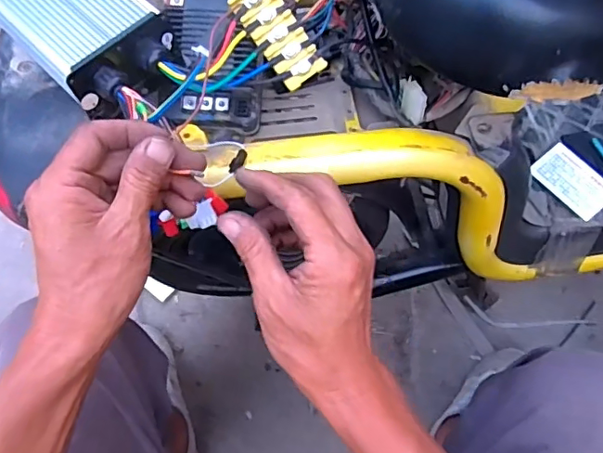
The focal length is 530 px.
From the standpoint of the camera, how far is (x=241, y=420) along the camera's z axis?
897 mm

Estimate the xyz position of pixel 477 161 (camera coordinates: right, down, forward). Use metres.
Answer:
(0.155, -0.058, 0.466)

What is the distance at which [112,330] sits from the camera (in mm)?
315

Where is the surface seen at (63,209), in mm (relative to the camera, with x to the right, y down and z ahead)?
(-132, -10, 298)

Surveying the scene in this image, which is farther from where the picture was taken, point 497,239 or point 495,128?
point 497,239

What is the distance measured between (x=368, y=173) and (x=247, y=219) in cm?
14.8

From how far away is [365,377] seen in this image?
334 millimetres

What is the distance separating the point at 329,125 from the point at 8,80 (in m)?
0.28

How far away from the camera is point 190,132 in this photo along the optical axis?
17.70 inches

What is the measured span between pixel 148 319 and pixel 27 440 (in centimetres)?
67.2

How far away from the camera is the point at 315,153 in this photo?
440mm

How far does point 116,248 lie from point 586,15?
0.31m

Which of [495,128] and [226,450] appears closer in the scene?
[495,128]

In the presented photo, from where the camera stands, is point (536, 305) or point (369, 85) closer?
point (369, 85)

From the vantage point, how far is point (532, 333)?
0.91 metres

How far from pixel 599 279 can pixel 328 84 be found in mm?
675

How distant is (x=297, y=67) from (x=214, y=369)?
2.168 feet

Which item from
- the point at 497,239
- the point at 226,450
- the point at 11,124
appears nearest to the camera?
the point at 11,124

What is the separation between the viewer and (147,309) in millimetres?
983

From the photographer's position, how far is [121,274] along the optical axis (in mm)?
311

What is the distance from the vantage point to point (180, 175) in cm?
35.2

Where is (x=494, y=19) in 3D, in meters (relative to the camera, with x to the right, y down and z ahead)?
(0.122, -0.130, 0.327)

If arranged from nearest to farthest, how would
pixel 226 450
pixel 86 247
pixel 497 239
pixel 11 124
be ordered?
1. pixel 86 247
2. pixel 11 124
3. pixel 497 239
4. pixel 226 450
